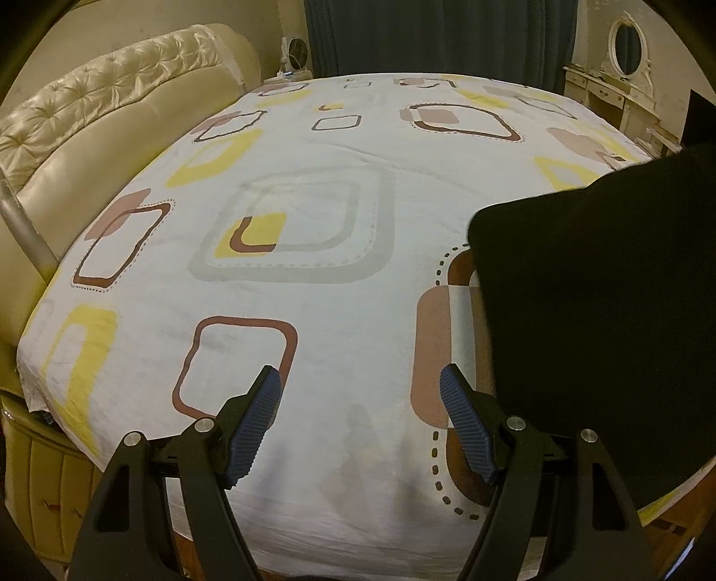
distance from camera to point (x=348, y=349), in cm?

Around 20.1 centimeters.

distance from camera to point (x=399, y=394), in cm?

Around 17.6 centimeters.

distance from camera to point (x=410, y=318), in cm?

Around 21.1 centimeters.

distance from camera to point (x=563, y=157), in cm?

Around 38.6 centimeters.

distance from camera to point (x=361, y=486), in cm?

Around 14.0 centimeters.

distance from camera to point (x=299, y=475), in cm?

Around 14.7 centimeters.

